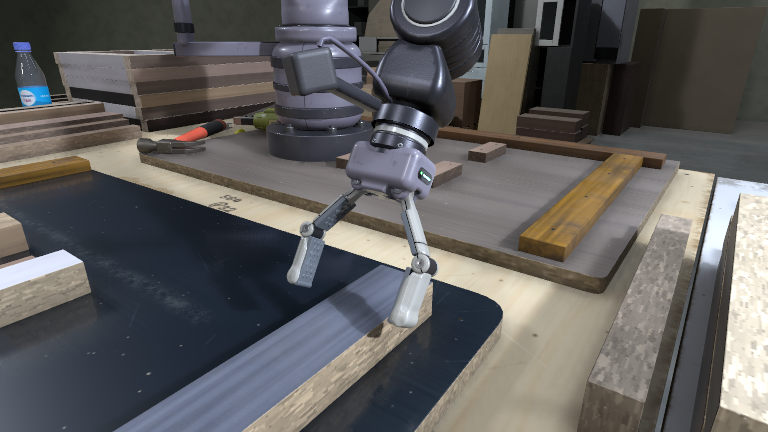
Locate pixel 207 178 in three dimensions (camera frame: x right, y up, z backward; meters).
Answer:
(-0.288, 0.061, -0.751)

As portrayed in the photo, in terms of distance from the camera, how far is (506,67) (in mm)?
4597

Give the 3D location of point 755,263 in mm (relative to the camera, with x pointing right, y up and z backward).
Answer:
(235, -30, -292)

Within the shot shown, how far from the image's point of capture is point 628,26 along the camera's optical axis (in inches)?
184.72

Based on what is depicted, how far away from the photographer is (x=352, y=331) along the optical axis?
0.964 ft

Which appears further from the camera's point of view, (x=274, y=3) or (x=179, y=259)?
(x=274, y=3)

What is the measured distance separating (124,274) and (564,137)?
4.27 meters

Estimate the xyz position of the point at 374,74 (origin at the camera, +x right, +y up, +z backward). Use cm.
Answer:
(-0.6, 9.1, -29.6)

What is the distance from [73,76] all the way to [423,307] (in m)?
1.33

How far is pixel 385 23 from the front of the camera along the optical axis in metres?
6.81

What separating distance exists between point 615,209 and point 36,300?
0.62 m

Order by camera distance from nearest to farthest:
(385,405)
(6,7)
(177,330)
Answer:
(385,405) < (177,330) < (6,7)

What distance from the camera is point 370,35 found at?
23.067 ft

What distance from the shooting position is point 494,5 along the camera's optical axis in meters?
5.00

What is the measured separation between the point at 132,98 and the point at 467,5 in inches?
42.32

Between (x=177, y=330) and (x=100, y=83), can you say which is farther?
(x=100, y=83)

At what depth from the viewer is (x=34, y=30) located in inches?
233.69

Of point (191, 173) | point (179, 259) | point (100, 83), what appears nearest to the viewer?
point (179, 259)

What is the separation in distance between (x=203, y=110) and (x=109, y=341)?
1.04 meters

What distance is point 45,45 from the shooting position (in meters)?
6.06

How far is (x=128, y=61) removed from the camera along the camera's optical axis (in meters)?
1.07

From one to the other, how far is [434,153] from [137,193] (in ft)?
1.64

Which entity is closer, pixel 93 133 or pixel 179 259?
pixel 179 259
